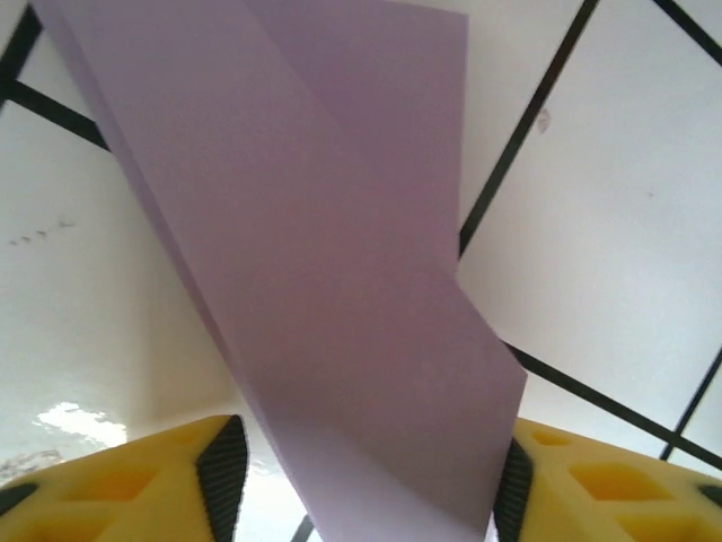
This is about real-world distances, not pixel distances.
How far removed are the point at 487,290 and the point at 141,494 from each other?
8.8 cm

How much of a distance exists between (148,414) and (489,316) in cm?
8.6

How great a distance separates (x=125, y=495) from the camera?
73 mm

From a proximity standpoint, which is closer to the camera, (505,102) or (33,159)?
(33,159)

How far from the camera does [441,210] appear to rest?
10.7 centimetres

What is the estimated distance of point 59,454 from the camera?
0.316 feet

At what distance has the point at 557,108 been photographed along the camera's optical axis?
11.3cm

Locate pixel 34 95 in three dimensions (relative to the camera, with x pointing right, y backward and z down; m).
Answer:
(-0.062, -0.085, -0.034)

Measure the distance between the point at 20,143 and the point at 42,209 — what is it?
0.013m

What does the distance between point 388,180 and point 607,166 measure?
6.3 centimetres

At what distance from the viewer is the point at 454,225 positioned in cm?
11.0

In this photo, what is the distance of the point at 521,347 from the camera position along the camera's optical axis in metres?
0.122

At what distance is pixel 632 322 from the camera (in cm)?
13.0

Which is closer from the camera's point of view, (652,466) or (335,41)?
(652,466)

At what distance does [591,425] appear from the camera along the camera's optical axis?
0.132 metres

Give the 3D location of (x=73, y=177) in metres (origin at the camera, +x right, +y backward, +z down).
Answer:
(-0.057, -0.089, -0.019)

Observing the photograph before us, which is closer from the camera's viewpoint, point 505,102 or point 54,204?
point 54,204

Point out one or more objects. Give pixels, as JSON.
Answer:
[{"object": "paper plane", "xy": [327, 260]}]
